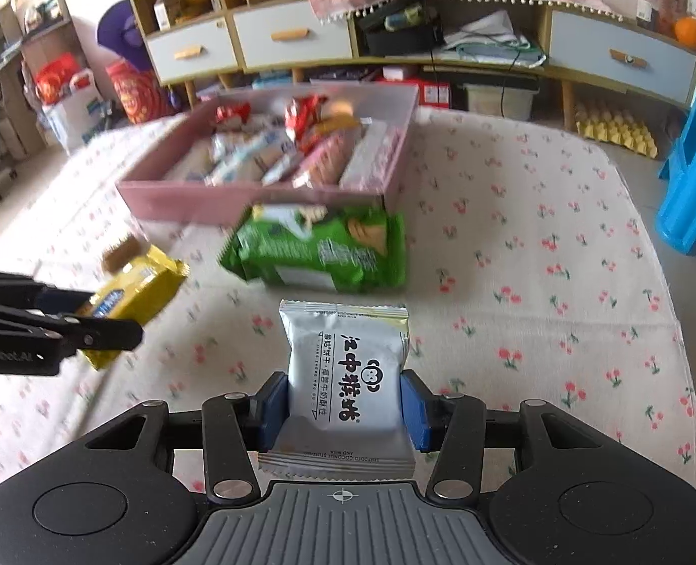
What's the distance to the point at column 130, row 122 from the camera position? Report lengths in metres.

1.430 metres

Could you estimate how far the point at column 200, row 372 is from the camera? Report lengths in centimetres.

21.5 centimetres

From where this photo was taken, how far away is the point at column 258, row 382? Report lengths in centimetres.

20.8 centimetres

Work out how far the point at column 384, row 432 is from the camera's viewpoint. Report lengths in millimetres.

116 millimetres

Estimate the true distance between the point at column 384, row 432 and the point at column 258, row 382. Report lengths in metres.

0.111 metres

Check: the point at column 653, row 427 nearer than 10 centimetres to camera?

nope

